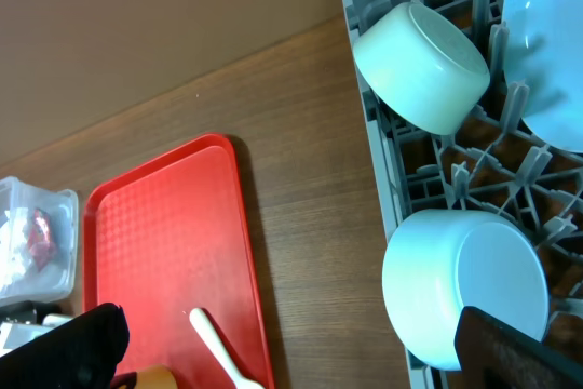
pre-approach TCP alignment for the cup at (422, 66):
9.7 centimeters right; 5.0 centimeters up
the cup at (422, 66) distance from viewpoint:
25.4 centimeters
